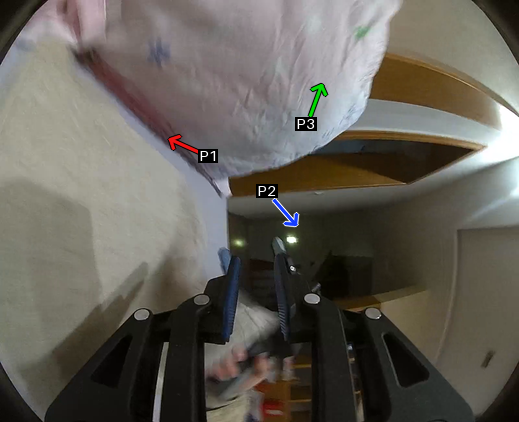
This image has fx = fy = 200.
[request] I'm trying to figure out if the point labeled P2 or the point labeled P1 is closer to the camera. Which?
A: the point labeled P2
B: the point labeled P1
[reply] B
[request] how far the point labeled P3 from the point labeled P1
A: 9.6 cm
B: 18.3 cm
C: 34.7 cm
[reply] B
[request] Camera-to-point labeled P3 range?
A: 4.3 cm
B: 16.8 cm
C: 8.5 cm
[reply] B
